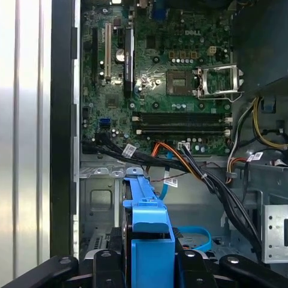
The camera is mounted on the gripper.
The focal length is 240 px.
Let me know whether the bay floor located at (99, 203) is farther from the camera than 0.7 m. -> no
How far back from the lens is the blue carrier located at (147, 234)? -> 0.123 m
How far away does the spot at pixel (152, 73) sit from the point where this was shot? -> 0.392 m
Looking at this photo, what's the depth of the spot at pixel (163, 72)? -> 0.394 m
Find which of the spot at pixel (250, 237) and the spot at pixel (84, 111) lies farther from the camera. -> the spot at pixel (84, 111)
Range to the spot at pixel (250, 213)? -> 0.409 m
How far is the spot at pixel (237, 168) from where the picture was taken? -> 0.378 m
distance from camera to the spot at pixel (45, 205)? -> 0.383 m
